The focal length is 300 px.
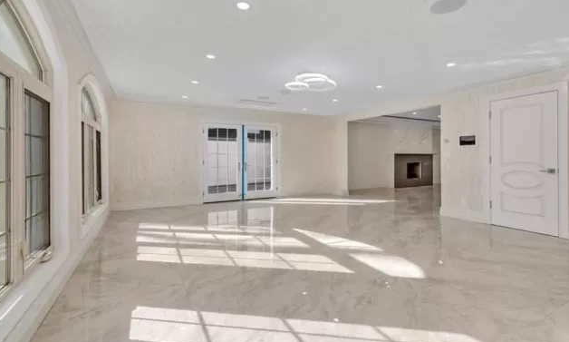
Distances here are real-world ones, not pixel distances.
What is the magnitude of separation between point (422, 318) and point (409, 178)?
994 centimetres

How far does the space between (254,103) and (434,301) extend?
607 centimetres

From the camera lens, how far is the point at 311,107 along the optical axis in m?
8.01

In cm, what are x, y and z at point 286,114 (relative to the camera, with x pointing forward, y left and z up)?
(897, -10, 172)

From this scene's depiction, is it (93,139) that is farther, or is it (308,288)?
(93,139)

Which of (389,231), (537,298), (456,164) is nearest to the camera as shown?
(537,298)

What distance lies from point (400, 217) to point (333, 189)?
4.03 m

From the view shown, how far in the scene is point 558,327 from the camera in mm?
1963

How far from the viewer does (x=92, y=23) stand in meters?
3.04

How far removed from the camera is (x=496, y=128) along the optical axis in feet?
16.0

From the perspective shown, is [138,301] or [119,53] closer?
[138,301]

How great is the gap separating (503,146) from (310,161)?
5.47 meters

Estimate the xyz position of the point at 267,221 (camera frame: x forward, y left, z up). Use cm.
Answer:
(563, 29, -94)

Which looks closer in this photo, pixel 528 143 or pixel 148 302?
pixel 148 302

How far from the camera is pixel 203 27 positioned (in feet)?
10.2

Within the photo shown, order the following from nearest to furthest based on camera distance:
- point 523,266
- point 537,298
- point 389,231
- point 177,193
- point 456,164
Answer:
point 537,298
point 523,266
point 389,231
point 456,164
point 177,193

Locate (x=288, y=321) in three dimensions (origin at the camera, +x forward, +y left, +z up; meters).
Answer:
(2.19, -0.04, -1.08)

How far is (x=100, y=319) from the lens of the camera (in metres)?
2.31

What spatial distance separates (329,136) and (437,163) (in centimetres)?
539

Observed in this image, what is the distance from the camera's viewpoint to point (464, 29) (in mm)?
2986

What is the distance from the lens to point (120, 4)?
267cm

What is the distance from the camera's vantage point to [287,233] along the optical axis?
15.5ft

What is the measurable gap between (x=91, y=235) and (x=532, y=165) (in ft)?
21.8
